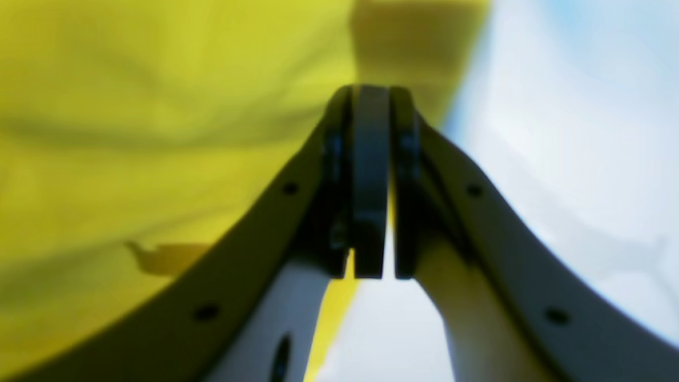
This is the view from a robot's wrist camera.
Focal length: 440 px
the spot at (x=454, y=112) distance from lens ... 13 centimetres
Distance (the spot at (x=397, y=69), the spot at (x=454, y=112)) ... 2 centimetres
the spot at (x=85, y=363) depth (from camera) ... 5 centimetres
the spot at (x=397, y=69) distance from viewpoint ... 12 centimetres
camera-to-spot at (x=407, y=381) distance ... 18 centimetres
the spot at (x=611, y=255) depth from viewpoint ... 14 centimetres
